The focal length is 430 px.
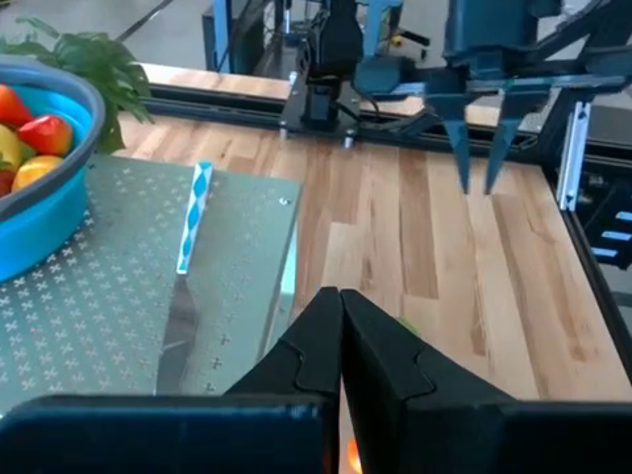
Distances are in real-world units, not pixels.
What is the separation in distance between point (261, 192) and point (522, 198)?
43.7 cm

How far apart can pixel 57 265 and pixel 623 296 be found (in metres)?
1.799

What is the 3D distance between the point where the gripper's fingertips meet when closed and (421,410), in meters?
0.055

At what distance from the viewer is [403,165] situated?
663 mm

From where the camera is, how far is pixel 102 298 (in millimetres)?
263

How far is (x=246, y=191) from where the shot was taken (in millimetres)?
351

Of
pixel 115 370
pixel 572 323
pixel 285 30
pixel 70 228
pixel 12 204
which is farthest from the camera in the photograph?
pixel 285 30

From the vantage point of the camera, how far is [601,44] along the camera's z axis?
0.552 m

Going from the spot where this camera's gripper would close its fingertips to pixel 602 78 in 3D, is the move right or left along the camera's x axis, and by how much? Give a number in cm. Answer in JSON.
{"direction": "right", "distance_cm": 18.7}

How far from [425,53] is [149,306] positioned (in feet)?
10.806

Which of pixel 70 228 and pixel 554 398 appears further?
pixel 554 398

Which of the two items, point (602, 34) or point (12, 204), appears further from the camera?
point (602, 34)

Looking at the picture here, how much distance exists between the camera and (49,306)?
0.256 metres

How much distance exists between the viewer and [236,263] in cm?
29.2

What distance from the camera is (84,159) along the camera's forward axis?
0.818 feet

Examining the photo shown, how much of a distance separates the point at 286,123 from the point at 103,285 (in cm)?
47.7

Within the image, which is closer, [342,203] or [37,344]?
[37,344]

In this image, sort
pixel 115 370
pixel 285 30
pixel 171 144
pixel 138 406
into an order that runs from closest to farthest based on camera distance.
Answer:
1. pixel 138 406
2. pixel 115 370
3. pixel 171 144
4. pixel 285 30

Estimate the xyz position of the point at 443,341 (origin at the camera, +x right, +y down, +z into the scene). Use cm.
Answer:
(12.9, 10.7, 43.8)

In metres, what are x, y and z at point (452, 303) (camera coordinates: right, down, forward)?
(0.149, 0.073, 0.475)

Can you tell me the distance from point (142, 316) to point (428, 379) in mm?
230

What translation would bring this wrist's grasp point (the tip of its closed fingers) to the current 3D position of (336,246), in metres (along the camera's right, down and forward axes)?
(0.019, -0.008, 0.417)

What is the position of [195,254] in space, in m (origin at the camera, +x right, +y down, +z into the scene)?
(-0.084, 0.012, 0.295)

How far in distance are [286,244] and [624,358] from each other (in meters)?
0.376

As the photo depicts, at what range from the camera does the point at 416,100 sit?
79.9 cm

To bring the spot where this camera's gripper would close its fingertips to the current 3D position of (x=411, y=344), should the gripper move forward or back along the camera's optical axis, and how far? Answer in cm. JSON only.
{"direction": "back", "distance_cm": 3.4}

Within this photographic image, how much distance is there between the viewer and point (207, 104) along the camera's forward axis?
75.2cm
